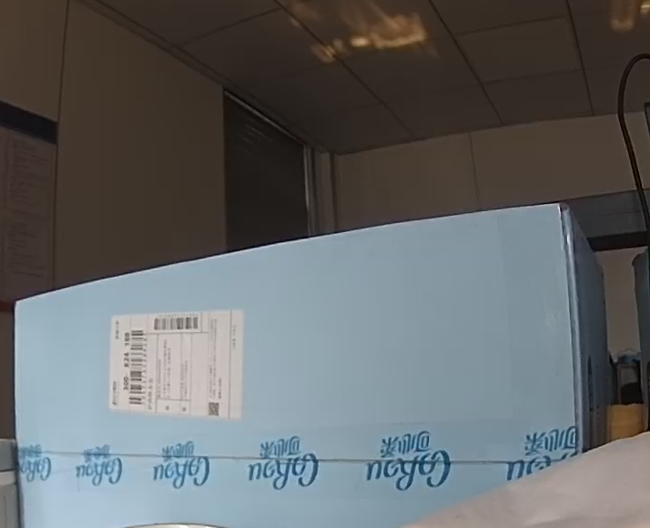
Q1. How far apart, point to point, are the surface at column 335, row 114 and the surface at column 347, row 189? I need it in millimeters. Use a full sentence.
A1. Measured in 3D, the distance from the surface at column 335, row 114 to the surface at column 347, row 189 is 693mm.

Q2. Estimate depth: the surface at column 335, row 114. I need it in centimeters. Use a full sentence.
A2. The surface at column 335, row 114 has a depth from the camera of 419.2cm.

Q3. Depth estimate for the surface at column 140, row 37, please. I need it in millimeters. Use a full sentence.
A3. The range from the camera to the surface at column 140, row 37 is 3145mm.

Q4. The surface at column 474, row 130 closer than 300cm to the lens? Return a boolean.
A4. False

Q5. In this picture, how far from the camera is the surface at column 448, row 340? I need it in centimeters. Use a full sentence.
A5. From the viewpoint of this photo, the surface at column 448, row 340 is 39.0cm away.

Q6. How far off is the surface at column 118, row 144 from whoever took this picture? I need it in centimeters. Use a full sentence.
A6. The distance between the lens and the surface at column 118, row 144 is 289.9cm.

